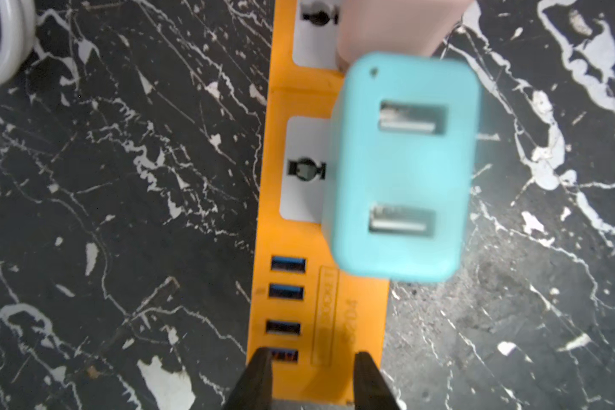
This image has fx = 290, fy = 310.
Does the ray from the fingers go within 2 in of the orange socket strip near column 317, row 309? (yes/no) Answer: Yes
